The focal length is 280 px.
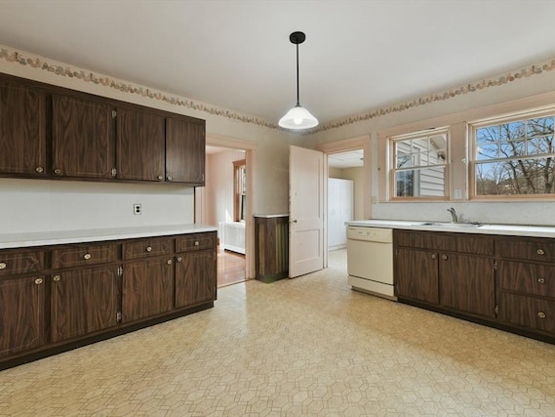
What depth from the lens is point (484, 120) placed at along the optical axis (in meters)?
3.07

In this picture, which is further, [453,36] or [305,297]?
[305,297]

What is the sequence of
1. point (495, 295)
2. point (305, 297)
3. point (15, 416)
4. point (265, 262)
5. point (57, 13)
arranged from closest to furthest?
point (15, 416)
point (57, 13)
point (495, 295)
point (305, 297)
point (265, 262)

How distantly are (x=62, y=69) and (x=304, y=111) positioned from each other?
7.77 feet

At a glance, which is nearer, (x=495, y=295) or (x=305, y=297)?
(x=495, y=295)

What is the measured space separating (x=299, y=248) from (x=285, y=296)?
101 cm

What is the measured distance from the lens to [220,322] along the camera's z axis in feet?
9.02

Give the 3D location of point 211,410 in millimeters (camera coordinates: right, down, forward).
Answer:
(-379, 1157, 1587)

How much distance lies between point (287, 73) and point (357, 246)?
2243 mm

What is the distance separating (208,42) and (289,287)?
301 centimetres

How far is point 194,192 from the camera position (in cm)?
355

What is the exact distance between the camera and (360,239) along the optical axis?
3.57m

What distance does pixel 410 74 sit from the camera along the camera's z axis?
2.92 metres

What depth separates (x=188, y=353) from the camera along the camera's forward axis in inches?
86.7

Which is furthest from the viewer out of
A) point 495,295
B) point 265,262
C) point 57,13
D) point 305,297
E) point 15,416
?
point 265,262

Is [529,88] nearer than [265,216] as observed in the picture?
Yes

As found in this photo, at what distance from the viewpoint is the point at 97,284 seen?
7.64 feet

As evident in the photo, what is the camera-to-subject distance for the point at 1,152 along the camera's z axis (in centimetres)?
215

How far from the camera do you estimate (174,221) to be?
3.40 meters

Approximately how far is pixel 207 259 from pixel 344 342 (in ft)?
5.29

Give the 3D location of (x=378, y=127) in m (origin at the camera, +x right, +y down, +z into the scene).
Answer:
(1.45, -1.15, 3.93)

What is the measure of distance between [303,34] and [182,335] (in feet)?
9.07

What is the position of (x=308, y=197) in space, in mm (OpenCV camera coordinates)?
(499, -168, 4408)
